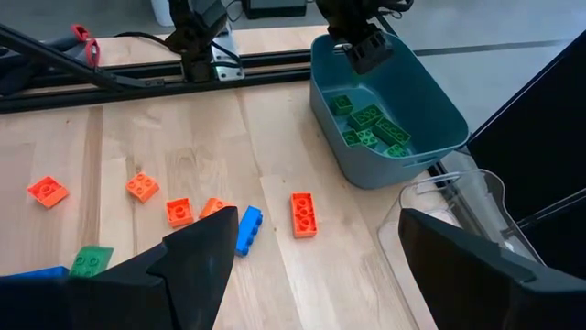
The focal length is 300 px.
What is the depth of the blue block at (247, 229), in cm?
40.4
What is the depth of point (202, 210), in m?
0.432
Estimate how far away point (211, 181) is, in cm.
46.8
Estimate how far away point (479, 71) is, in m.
2.213
